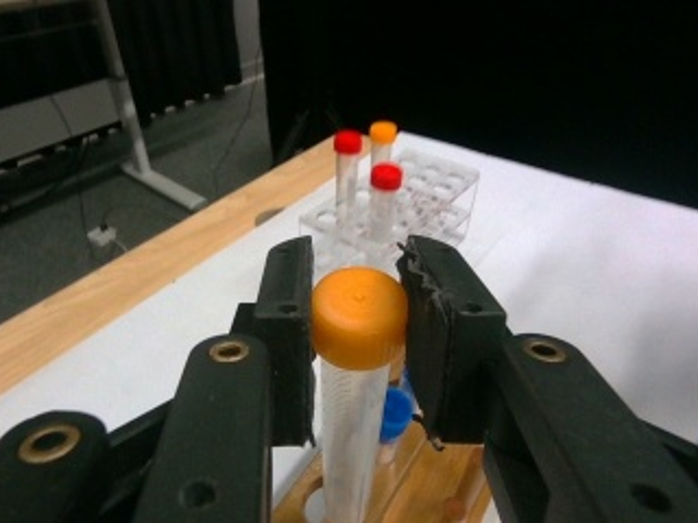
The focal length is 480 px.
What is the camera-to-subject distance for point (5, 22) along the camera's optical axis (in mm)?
1553

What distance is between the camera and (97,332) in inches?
14.25

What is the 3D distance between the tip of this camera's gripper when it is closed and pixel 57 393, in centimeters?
30.1

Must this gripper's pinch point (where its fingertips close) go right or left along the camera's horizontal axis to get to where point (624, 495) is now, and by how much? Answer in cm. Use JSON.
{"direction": "right", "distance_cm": 2.6}

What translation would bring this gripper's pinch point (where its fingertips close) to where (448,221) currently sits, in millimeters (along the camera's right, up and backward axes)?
(91, 45, -339)

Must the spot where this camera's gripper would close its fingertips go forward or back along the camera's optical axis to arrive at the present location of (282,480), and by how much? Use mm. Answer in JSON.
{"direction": "forward", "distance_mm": 162}

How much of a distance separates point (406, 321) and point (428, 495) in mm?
208

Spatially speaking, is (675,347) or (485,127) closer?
(675,347)

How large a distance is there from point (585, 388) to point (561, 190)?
0.539 m

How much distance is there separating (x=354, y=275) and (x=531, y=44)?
38.92 inches

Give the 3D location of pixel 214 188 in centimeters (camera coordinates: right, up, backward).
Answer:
(-51.6, 27.9, -178.2)

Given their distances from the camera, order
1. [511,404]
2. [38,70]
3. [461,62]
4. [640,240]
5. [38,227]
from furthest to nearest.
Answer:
[38,70] → [38,227] → [461,62] → [640,240] → [511,404]

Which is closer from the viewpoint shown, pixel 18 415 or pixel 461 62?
pixel 18 415

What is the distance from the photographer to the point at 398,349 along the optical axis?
0.089 m

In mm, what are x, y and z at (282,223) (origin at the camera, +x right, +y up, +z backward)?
(-70, 40, -492)

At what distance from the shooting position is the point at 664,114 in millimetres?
793

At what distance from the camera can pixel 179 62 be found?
2.267 m

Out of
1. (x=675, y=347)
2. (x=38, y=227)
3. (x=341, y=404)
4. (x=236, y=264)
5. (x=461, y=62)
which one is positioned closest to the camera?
(x=341, y=404)

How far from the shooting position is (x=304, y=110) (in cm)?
155.8

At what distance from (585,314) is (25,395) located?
0.428 m

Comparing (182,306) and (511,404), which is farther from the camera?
(182,306)

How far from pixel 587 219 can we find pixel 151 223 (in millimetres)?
1420

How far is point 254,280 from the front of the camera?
418mm

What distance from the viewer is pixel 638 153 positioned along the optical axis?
0.842 metres

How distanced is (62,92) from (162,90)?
81.1 centimetres

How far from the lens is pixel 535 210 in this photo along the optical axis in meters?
0.518

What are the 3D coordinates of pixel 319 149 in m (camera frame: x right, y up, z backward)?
(-0.044, 0.161, -0.679)
